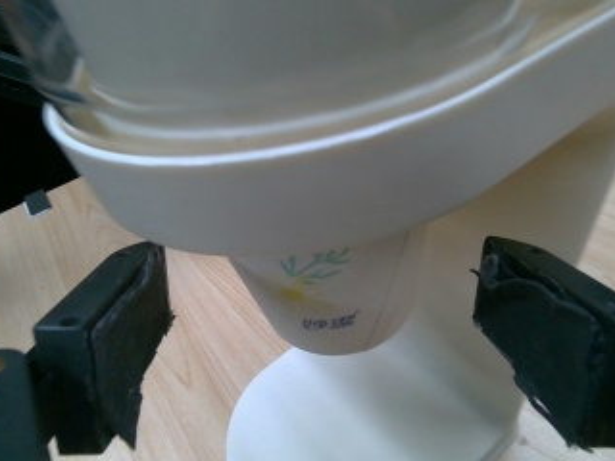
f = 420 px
From where this photo was taken, how far away is the paper cup at [323, 292]? In centimeters, please.
=> ~10.0 centimetres
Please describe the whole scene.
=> A pale paper cup printed with a green sprig sits under the overhanging top of a white, curved object, with a round white base below it. Two black gripper fingers reach in from the left and right sides. Behind them is a light wood-grain surface, with a dark area at the upper left.
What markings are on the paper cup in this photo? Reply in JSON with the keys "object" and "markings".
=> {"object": "paper cup", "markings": ["green leafy sprig", "yellow patch", "small dark lettering"]}
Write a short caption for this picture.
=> Black gripper fingers on either side of a printed paper cup beneath a white overhang.
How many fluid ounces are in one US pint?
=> There are 16 US fluid ounces in one US pint.
